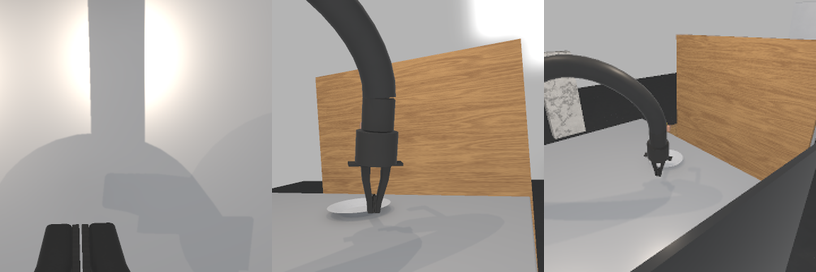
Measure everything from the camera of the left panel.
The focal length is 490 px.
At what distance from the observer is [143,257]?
0.681 feet

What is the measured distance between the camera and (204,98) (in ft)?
0.625

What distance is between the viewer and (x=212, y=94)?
190 millimetres

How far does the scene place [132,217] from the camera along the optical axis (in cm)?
20.2

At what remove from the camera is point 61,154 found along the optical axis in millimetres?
194

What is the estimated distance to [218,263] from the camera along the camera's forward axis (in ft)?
0.686

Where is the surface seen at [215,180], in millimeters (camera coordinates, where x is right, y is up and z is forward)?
(32, -18, 199)

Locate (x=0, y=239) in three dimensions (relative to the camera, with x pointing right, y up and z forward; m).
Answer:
(-0.058, -0.044, 0.203)

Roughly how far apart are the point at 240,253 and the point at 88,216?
6.5 cm

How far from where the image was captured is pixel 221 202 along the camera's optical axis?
0.202 meters

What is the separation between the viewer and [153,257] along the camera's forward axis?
0.207 m

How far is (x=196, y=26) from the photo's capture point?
0.601 ft

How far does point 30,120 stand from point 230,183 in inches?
3.29

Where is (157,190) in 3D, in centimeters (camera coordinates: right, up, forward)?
(0.8, -2.2, 20.0)
